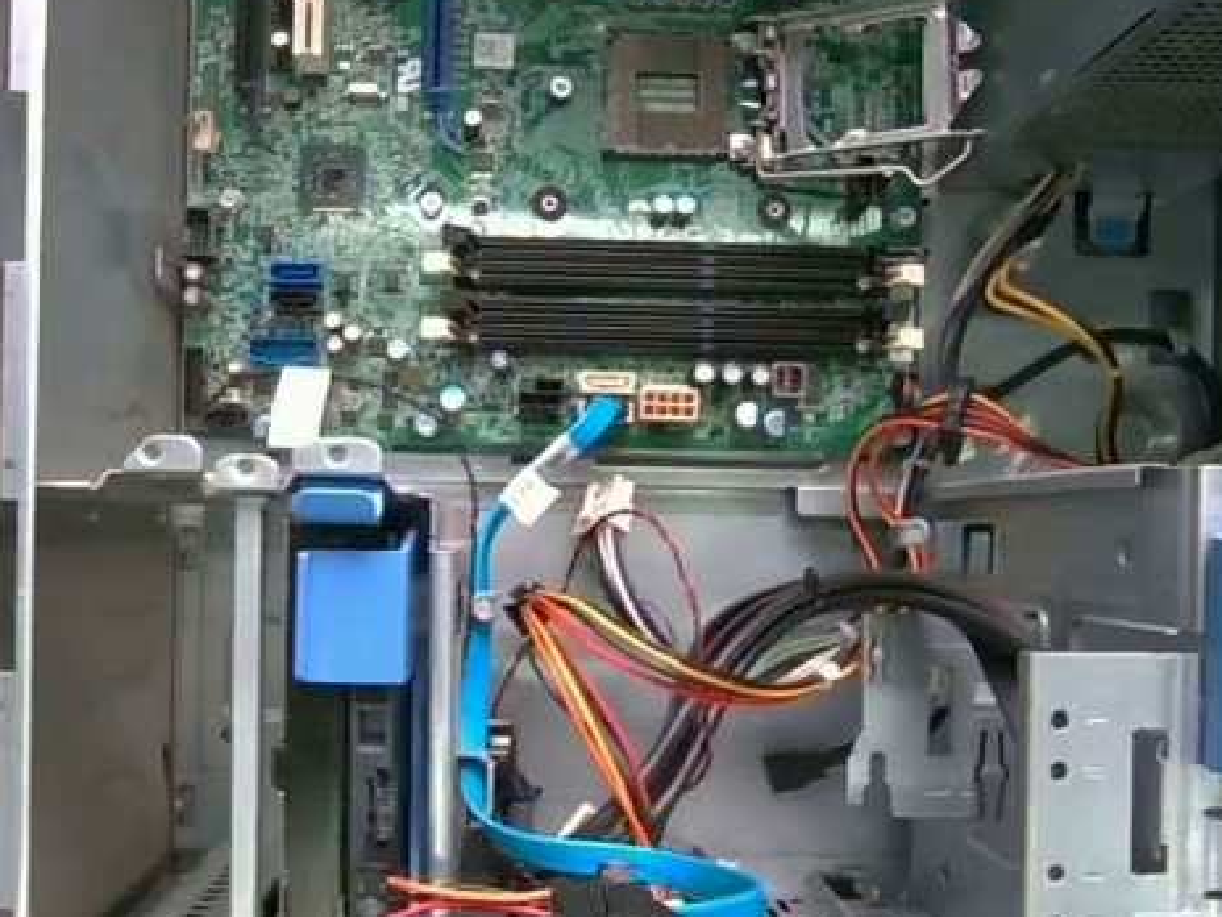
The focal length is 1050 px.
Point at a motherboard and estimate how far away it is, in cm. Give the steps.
Position in the image: (483, 193)
Opposite edges: (190, 157), (906, 171)
Apparent size = √((906 - 190)² + (171 - 157)²) = 716 px
Actual size ≈ 23.5 cm
Distance = focal length × actual size / apparent size = 1050 × 23.5 / 716 = 34.5 cm
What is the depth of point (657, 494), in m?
0.354
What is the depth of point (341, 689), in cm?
20.7
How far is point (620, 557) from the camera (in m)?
0.334
